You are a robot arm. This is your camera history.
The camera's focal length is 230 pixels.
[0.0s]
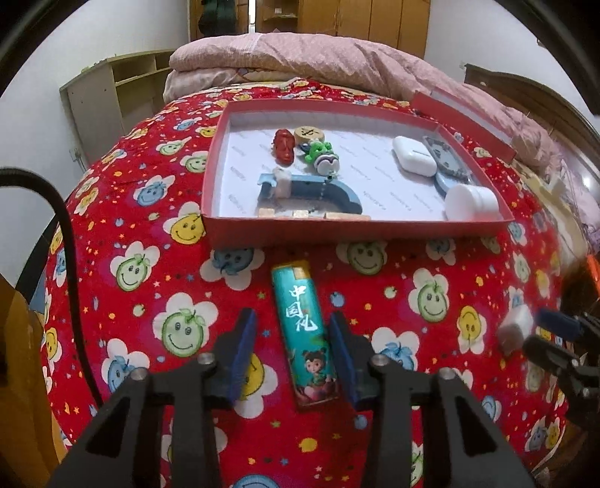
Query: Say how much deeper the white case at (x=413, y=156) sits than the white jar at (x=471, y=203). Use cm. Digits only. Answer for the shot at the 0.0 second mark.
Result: 4.5
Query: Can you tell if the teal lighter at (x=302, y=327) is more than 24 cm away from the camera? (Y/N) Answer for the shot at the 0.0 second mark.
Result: N.
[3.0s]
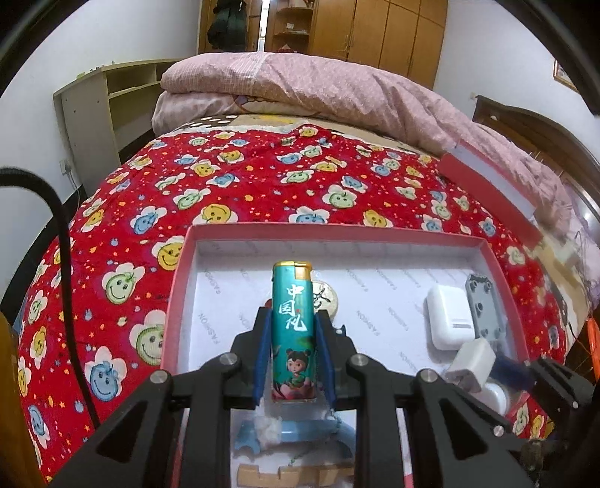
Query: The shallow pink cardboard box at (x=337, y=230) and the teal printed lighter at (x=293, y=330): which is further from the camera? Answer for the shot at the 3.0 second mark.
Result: shallow pink cardboard box
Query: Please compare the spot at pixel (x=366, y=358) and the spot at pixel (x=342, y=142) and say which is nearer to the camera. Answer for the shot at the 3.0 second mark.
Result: spot at pixel (x=366, y=358)
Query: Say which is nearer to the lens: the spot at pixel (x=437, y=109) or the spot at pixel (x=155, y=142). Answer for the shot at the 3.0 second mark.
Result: spot at pixel (x=155, y=142)
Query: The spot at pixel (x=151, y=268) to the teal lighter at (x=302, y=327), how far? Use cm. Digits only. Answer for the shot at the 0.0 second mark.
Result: 10.5
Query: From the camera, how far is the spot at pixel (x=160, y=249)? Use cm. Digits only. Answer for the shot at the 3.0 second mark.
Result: 16.7
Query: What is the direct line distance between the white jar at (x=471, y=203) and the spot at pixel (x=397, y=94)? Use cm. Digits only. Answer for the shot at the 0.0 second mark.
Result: 70.9
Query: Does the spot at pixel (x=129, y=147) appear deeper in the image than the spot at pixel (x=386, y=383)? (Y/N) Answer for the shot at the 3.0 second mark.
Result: Y.
